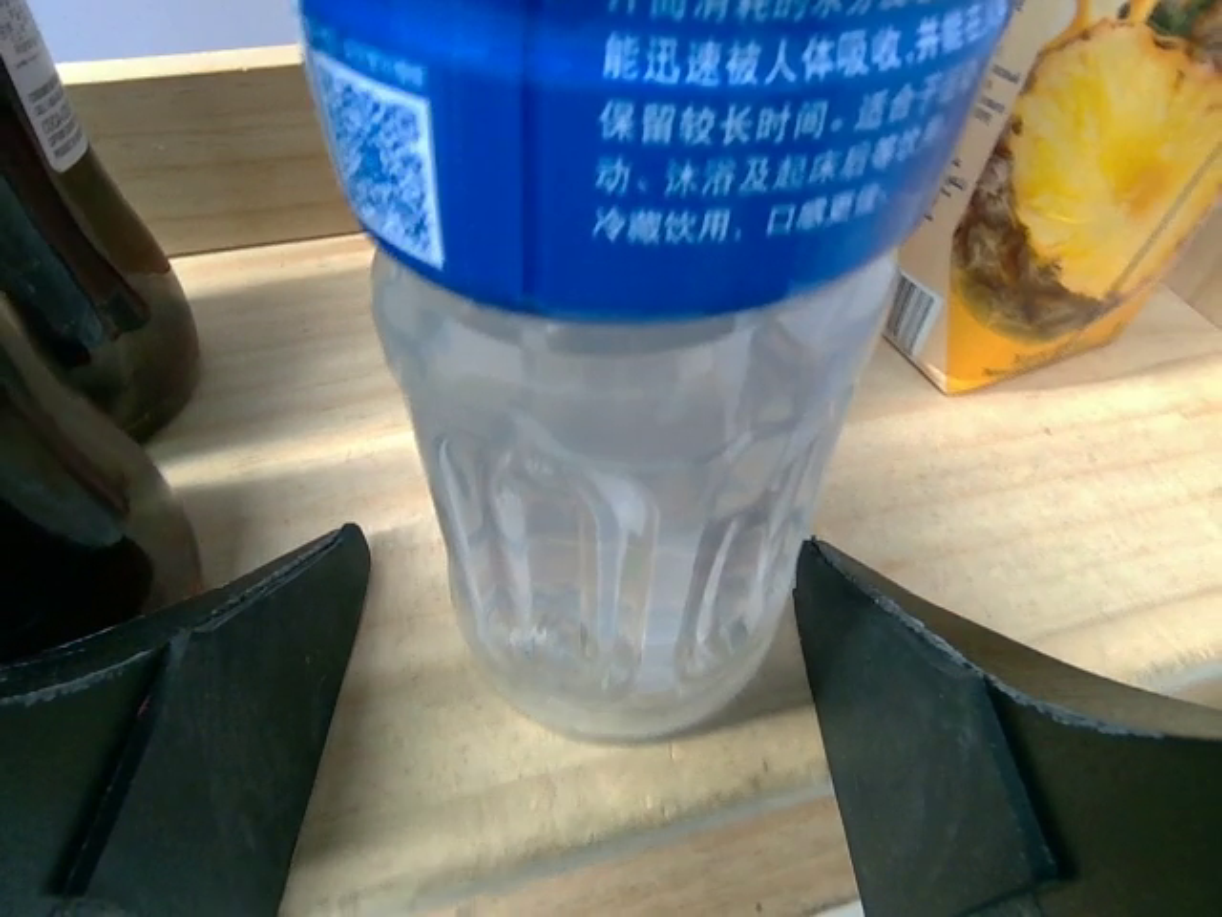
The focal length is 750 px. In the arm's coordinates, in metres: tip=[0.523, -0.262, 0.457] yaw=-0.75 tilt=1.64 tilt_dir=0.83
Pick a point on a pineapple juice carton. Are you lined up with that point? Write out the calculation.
Pineapple juice carton: at (1083, 172)
Where the gripper would land, going straight down: (577, 577)
Error right in the picture ~ 0.099 m
Error up in the picture ~ 0.058 m
Picture right, in the arm's axes = (cos(yaw), sin(yaw)) = (cos(-0.75), sin(-0.75)) = (0.732, -0.682)
Picture up, in the arm's axes = (-sin(yaw), cos(yaw)) = (0.682, 0.732)
Move = error right * picture right + error up * picture up = 0.099 * (0.732, -0.682) + 0.058 * (0.682, 0.732) = (0.112, -0.025) m
New position = tip + move = (0.523, -0.262) + (0.112, -0.025) = (0.635, -0.287) m
Distance to move = sqrt(0.112**2 + (-0.025)**2) = 0.115 m
Lined up (within 0.02 m)? 0.115 >= 0.02, so no
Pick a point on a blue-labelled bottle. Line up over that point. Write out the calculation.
Blue-labelled bottle: at (575, 148)
Where the gripper would land, going straight down: (577, 577)
Error right in the picture ~ -0.001 m
Error up in the picture ~ -0.037 m (as if seen from straight overhead; perspective puts the point's pixel above the landing spot)
Picture right, in the arm's axes = (cos(yaw), sin(yaw)) = (cos(-0.75), sin(-0.75)) = (0.732, -0.682)
Picture up, in the arm's axes = (-sin(yaw), cos(yaw)) = (0.682, 0.732)
Move = error right * picture right + error up * picture up = -0.001 * (0.732, -0.682) + (-0.037) * (0.682, 0.732) = (-0.026, -0.026) m
New position = tip + move = (0.523, -0.262) + (-0.026, -0.026) = (0.497, -0.288) m
Distance to move = sqrt((-0.026)**2 + (-0.026)**2) = 0.037 m
Already lined up (within 0.02 m)? 0.037 >= 0.02, so no
